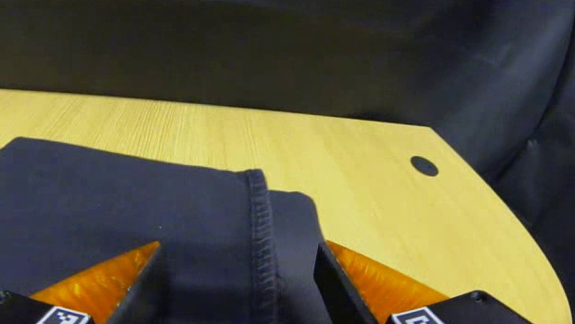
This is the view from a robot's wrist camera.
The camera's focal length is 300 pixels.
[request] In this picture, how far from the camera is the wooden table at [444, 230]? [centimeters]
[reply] 31.1 cm.
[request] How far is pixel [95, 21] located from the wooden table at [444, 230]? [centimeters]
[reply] 48.5 cm.
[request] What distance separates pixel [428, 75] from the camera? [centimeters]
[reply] 42.0 cm.
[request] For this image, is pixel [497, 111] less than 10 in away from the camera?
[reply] No.
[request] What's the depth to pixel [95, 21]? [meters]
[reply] 0.243 m.
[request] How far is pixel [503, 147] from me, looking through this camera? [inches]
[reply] 25.3 in.
